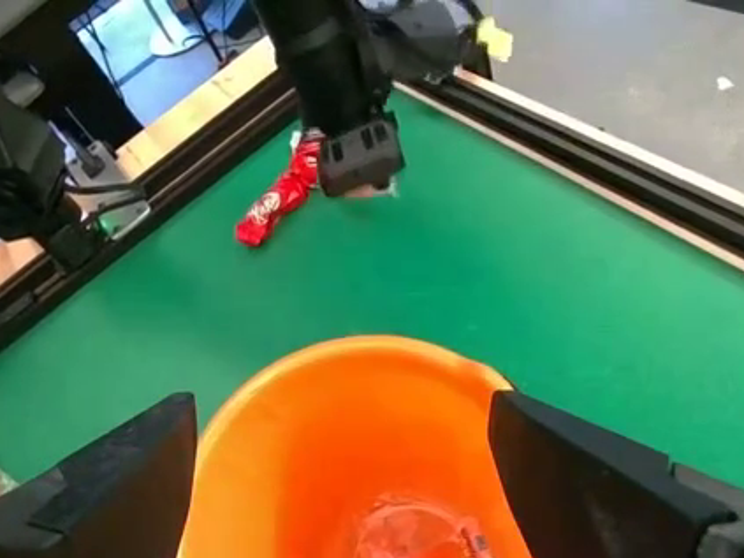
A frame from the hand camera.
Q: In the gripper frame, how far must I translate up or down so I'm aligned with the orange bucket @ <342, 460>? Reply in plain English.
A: Moving 5.1 in down aligns it.
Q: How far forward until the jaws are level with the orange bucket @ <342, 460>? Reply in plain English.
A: Estimated 6.9 in.
